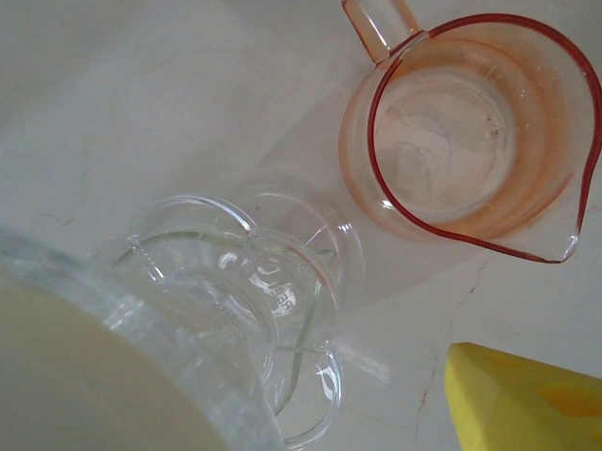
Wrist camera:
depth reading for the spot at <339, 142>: 0.216 meters
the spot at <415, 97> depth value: 0.206 meters
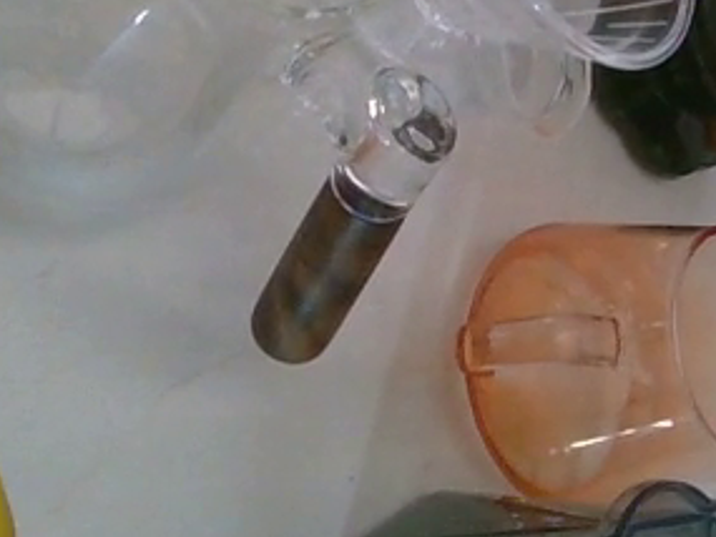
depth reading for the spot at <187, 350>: 0.286 meters
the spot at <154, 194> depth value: 0.287 meters
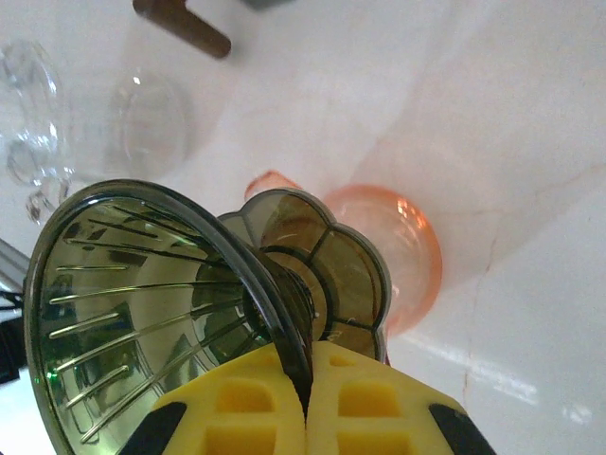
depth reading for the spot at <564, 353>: 0.207 meters
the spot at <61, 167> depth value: 0.442 meters
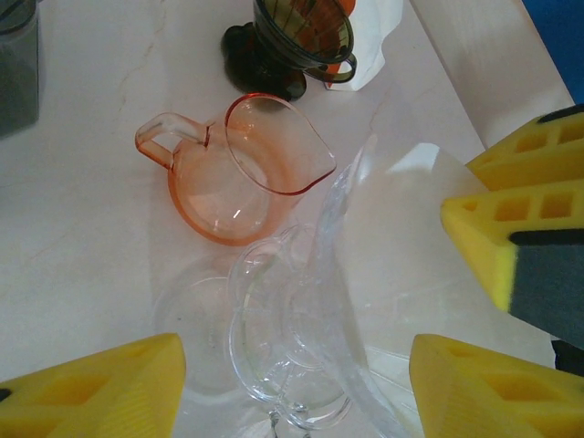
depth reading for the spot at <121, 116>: 0.273 meters
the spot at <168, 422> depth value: 0.085 meters
